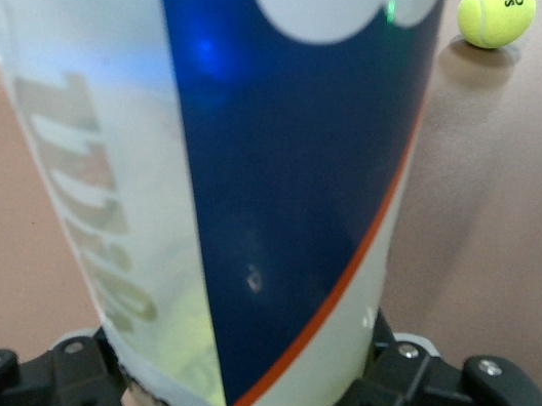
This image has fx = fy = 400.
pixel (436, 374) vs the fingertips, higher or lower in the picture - lower
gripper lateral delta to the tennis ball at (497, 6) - 21.1 cm to the right
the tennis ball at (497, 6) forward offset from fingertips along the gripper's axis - 21.7 cm
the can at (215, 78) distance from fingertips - 13.3 cm
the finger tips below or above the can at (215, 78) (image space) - below
